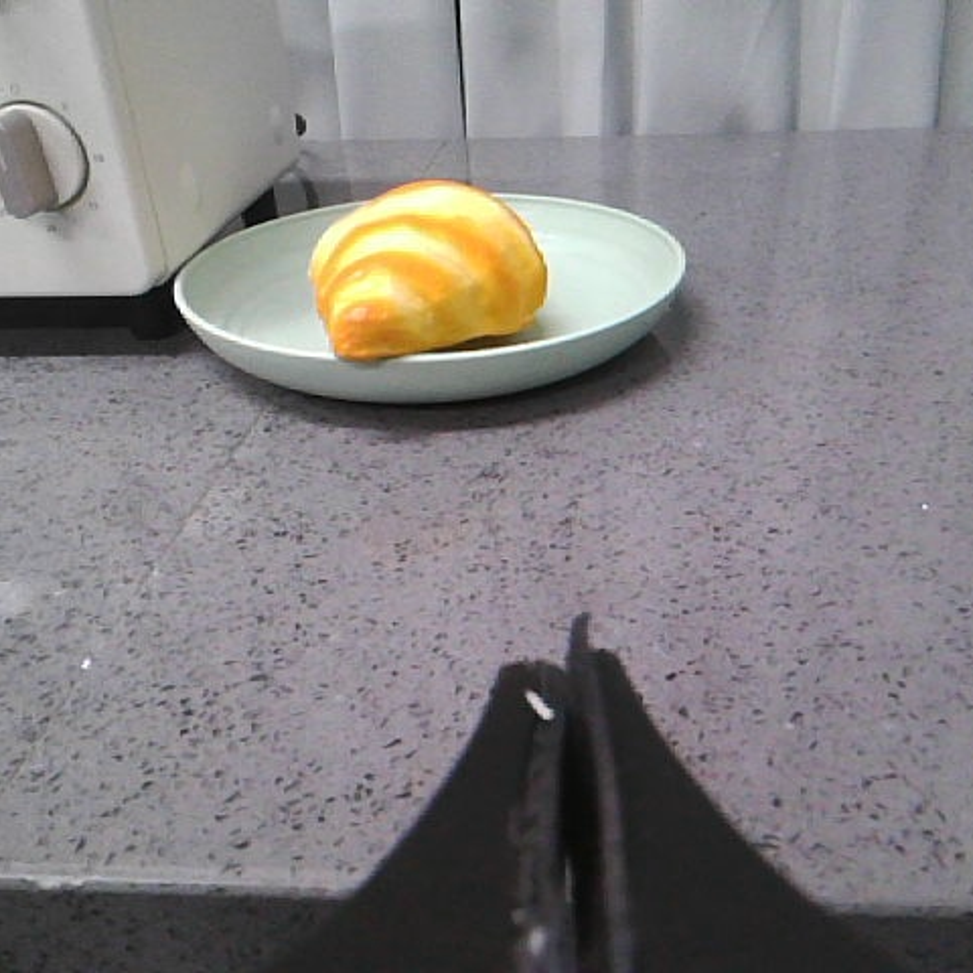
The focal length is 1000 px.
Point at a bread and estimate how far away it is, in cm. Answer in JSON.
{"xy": [430, 268], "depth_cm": 31.4}
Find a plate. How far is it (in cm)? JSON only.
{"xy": [246, 298], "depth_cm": 40.6}
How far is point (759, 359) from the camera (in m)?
0.370
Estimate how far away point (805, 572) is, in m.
0.254
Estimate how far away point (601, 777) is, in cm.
8.6
